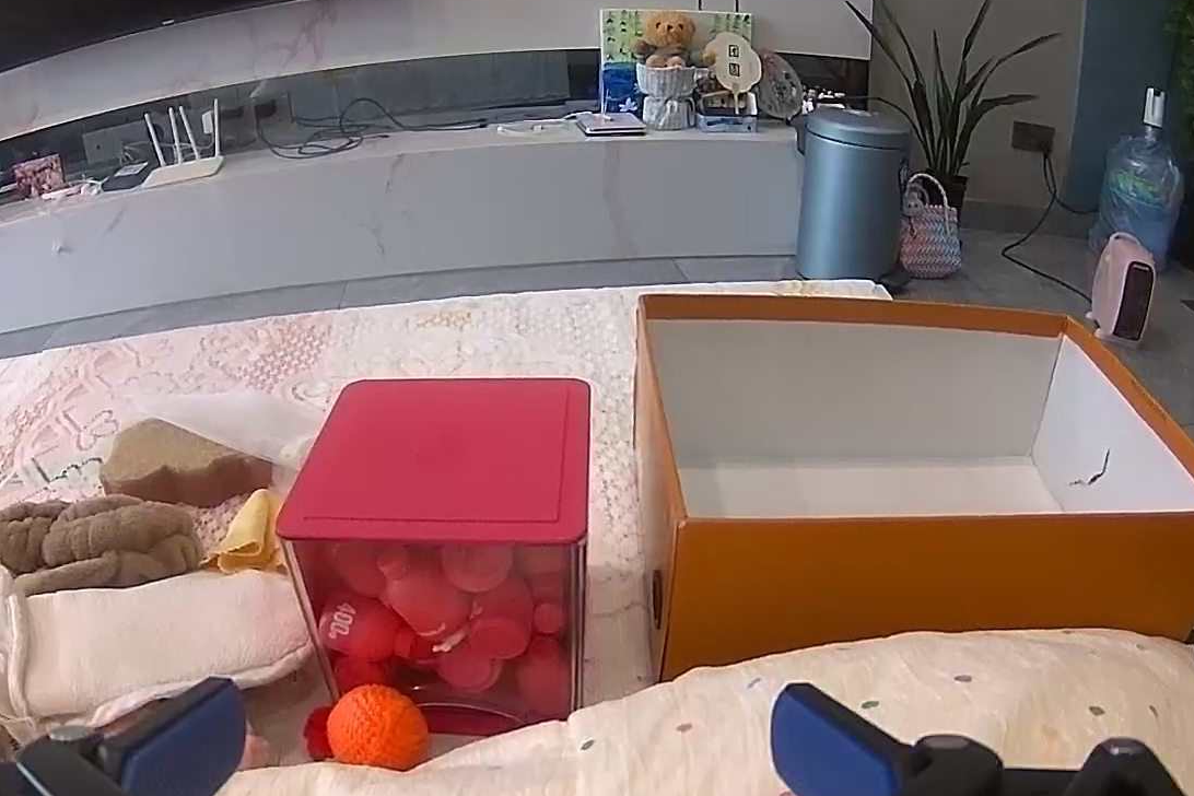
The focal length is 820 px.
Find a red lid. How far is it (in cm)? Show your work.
Location: (411, 459)
Edges: (309, 456), (589, 462)
Span in pixels = √((589 − 309)² + (462 − 456)²) = 280 px
Actual span ≈ 11.6 cm
Distance from the camera = focal length × actual span ÷ span in pixels = 820 × 11.6 ÷ 280 = 34.0 cm
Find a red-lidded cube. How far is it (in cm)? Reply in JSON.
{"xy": [435, 518], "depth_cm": 30.1}
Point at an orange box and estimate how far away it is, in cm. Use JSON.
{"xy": [854, 469], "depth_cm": 50.3}
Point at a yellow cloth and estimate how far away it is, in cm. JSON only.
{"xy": [247, 548], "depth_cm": 43.2}
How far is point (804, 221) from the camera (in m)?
1.745
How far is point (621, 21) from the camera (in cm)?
175.0
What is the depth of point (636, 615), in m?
0.419
